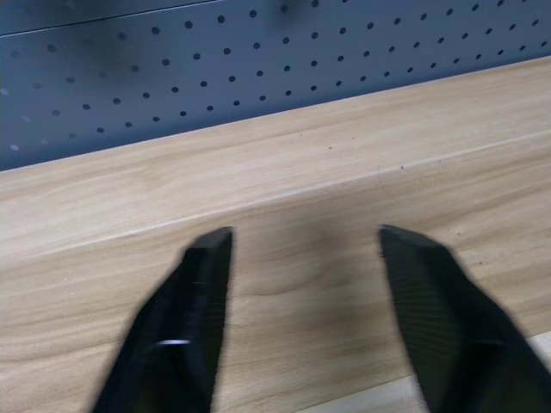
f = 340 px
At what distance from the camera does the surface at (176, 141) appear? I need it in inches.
12.7
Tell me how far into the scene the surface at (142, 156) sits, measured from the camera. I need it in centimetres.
31.3
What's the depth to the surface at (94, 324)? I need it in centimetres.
20.9
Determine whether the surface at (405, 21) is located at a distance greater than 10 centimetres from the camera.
Yes
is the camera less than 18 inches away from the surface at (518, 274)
Yes
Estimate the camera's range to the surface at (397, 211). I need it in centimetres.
24.4
